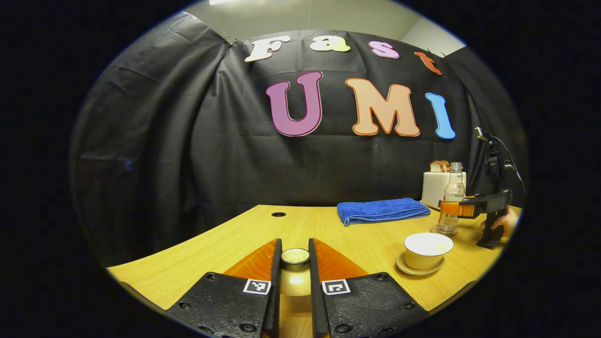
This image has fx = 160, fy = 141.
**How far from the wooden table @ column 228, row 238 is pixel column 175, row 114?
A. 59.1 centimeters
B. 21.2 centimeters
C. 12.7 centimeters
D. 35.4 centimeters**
A

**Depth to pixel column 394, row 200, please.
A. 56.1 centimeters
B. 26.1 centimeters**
A

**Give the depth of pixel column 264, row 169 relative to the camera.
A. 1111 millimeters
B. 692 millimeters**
B

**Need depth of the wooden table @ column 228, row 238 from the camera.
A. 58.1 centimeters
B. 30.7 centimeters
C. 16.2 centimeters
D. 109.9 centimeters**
B

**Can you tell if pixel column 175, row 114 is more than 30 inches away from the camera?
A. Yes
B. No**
B

